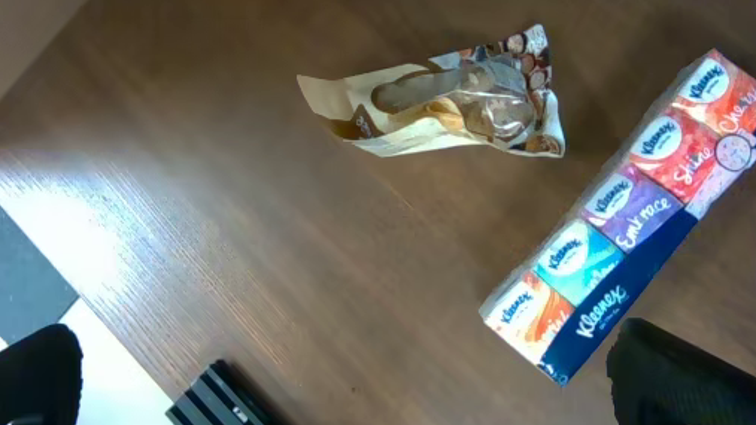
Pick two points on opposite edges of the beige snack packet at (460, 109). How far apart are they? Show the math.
True size ≈ 17.4 cm
Endpoints: (339, 135), (550, 90)
Size in pixels = √((550 − 339)² + (135 − 90)²) = 216 px
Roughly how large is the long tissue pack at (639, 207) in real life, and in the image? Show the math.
True size ≈ 26.3 cm
Endpoints: (517, 351), (751, 78)
Size in pixels = √((751 − 517)² + (351 − 78)²) = 360 px
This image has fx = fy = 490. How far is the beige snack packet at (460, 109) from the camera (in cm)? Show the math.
Distance from the camera = focal length × true size / size in pixels = 490 × 17.4 / 216 = 39.5 cm
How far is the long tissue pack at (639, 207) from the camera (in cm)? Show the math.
Distance from the camera = focal length × true size / size in pixels = 490 × 26.3 / 360 = 35.8 cm
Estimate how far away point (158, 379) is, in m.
0.451
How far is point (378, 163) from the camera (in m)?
0.440
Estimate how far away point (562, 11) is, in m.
0.430
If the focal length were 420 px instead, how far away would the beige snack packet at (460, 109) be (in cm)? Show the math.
Distance from the camera = focal length × true size / size in pixels = 420 × 17.4 / 216 = 33.8 cm
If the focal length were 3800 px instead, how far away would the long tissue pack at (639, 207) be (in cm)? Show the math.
Distance from the camera = focal length × true size / size in pixels = 3800 × 26.3 / 360 = 277.6 cm
